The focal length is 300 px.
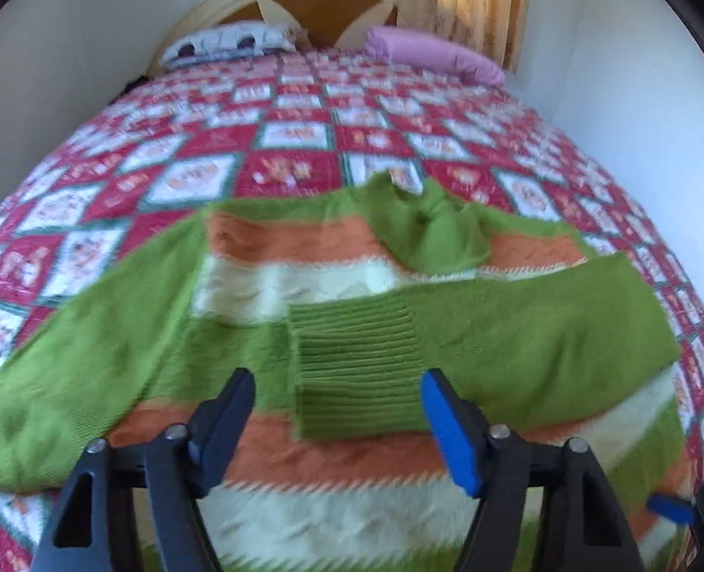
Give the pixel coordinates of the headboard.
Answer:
(316,2)

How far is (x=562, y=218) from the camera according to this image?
28.7 centimetres

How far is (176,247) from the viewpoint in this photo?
0.180 m

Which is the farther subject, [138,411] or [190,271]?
[190,271]

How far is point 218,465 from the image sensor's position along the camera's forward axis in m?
0.065

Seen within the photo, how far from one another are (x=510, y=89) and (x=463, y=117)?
1.444m

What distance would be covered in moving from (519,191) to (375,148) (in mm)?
182

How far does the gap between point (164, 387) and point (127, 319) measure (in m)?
0.061

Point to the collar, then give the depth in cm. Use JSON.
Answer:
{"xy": [421, 217], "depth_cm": 22.0}

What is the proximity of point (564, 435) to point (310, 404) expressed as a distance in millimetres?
146

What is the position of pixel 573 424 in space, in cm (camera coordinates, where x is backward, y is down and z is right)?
(-12.5, 8.1, 13.5)

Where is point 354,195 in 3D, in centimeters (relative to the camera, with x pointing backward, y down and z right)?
(-22.1, -7.0, 0.2)

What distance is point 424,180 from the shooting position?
278 millimetres

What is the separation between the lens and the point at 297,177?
247mm

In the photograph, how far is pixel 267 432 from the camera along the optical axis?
0.387ft

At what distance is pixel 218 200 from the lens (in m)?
0.218

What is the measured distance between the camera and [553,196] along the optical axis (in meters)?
0.320

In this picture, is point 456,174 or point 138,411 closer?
point 138,411

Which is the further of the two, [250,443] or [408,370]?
[408,370]
